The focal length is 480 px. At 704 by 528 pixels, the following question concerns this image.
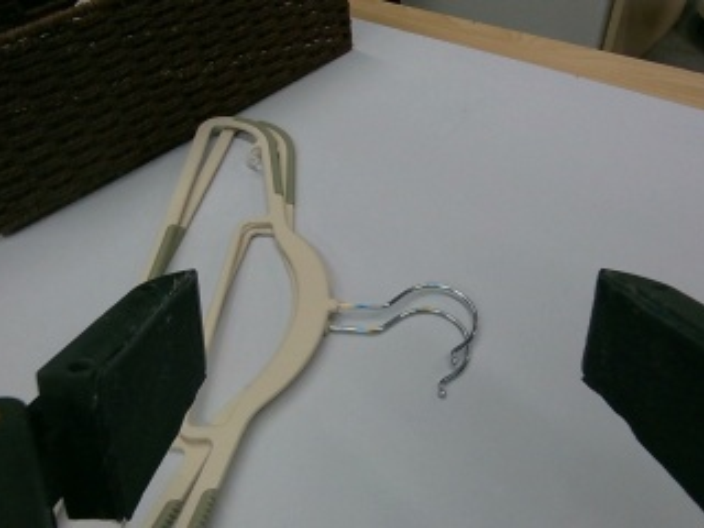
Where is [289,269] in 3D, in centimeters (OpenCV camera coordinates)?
(-4.0, 0.3, 30.3)

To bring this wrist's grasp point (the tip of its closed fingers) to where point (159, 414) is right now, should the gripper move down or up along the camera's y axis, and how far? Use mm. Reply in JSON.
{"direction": "down", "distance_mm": 18}

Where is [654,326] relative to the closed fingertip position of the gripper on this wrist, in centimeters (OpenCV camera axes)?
(4.2, 0.4, -3.3)

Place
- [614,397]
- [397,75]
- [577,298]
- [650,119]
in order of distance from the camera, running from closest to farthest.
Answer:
[614,397]
[577,298]
[650,119]
[397,75]

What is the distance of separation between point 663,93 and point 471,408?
354 millimetres

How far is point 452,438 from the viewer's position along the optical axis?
0.715 ft

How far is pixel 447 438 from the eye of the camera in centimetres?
21.8

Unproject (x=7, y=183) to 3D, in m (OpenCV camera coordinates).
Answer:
(-0.248, -0.058, 0.342)

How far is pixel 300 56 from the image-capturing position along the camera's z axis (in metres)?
0.46

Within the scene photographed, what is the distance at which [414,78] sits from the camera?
0.45m

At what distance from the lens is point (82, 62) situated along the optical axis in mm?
336

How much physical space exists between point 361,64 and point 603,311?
0.44 m

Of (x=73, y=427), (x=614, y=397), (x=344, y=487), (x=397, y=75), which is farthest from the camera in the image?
(x=397, y=75)

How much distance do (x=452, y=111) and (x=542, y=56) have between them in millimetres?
155

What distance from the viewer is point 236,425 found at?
233mm

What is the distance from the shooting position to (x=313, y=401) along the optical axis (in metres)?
0.24

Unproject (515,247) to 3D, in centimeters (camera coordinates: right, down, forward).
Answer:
(10.0, -1.0, 29.0)

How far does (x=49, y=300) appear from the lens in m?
0.31

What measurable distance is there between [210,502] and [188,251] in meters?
0.17

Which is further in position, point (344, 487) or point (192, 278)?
point (344, 487)

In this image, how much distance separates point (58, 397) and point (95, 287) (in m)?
0.28

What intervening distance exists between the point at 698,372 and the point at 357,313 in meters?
0.21

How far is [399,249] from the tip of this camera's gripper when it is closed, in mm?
191

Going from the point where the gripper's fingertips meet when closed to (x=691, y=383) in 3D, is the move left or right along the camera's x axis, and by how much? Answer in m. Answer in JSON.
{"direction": "right", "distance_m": 0.043}

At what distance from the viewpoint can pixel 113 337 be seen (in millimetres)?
71

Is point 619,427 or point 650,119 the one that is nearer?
point 619,427

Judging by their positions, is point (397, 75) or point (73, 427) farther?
point (397, 75)
